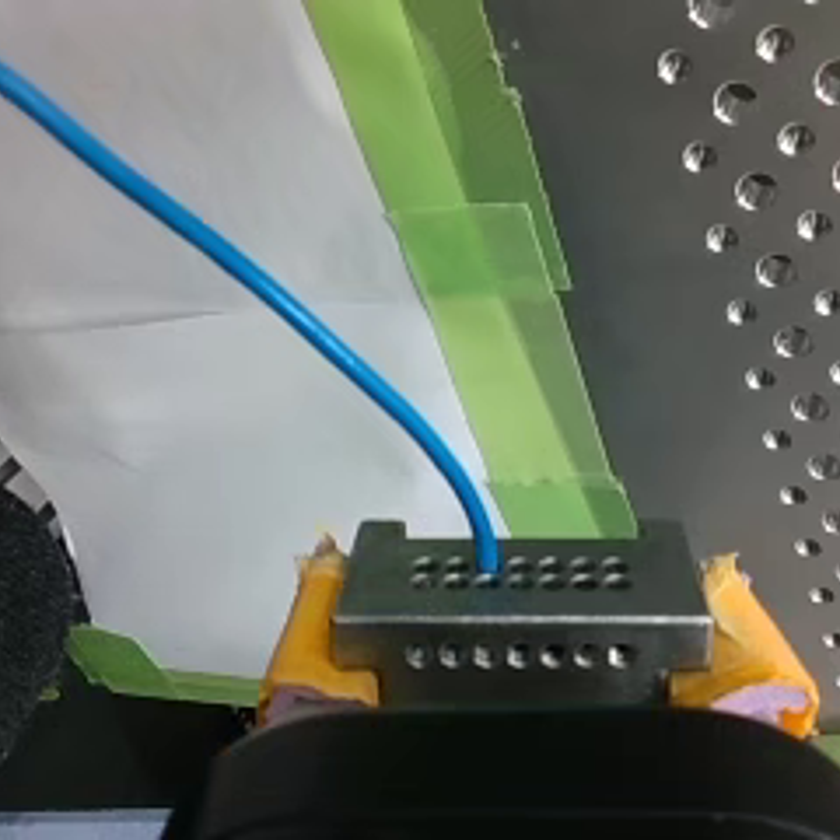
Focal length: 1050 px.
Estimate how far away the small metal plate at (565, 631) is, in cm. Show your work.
Actual size ≈ 3.9 cm
Edges: (337, 614), (708, 614)
Size in the image = 708 − 337 = 371 px
Depth = focal length × actual size ÷ size in the image = 1050 × 3.9 ÷ 371 = 11.0 cm
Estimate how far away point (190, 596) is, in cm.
45.0
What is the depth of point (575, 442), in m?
0.29
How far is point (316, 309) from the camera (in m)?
0.30
